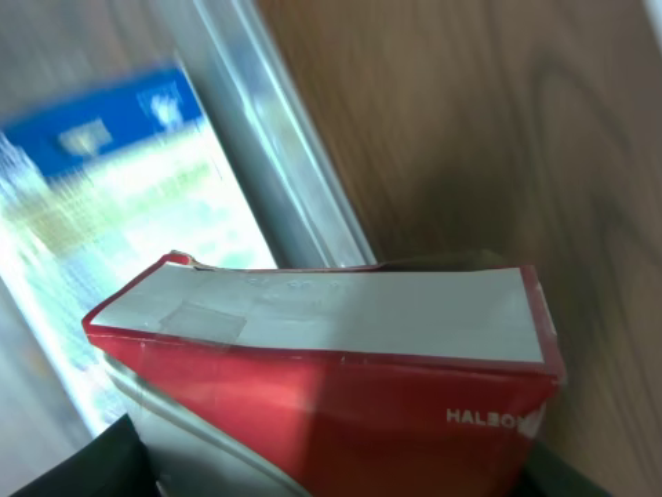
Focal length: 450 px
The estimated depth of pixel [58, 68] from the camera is 19.6 centimeters.
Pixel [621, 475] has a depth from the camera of 31.5 centimeters.
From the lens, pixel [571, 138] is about 28.9 centimeters away.
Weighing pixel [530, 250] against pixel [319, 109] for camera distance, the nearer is pixel [319, 109].
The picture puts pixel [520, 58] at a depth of 27.4 centimeters.
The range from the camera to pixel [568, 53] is 28.5 centimeters.
